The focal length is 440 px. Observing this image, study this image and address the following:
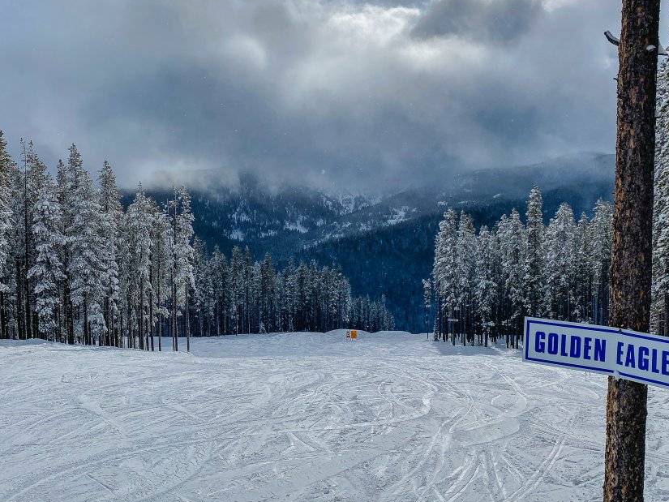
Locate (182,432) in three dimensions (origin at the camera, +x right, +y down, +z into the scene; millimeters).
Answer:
(-4278, 5131, 12041)

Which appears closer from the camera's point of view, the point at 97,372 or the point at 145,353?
the point at 97,372

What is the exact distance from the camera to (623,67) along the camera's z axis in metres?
4.74

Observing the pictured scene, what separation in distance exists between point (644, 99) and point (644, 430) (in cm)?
337

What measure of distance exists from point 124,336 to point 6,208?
3661 cm

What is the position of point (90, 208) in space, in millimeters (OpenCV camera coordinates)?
(-21672, -3703, 38355)

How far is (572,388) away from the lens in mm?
20192

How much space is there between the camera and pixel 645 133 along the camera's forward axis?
4618 mm

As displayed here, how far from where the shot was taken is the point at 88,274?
38.1m

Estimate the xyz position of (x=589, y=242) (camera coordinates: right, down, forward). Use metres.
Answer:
(32.94, -0.97, 57.49)

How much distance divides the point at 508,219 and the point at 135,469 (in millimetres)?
61685

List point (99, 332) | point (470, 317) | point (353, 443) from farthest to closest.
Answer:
point (470, 317), point (99, 332), point (353, 443)

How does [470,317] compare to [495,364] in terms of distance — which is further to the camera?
[470,317]

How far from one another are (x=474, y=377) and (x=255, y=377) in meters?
11.2

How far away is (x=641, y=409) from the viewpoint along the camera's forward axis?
4439 mm

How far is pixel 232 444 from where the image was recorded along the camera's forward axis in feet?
36.7

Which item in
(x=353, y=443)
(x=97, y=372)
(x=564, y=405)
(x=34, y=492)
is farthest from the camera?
(x=97, y=372)

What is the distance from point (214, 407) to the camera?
1489 cm

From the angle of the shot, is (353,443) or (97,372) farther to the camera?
(97,372)

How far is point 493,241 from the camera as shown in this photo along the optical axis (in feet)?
198

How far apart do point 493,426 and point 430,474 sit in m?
4.96

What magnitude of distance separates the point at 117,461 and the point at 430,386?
13.5 m

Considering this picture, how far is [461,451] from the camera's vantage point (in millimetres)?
11239
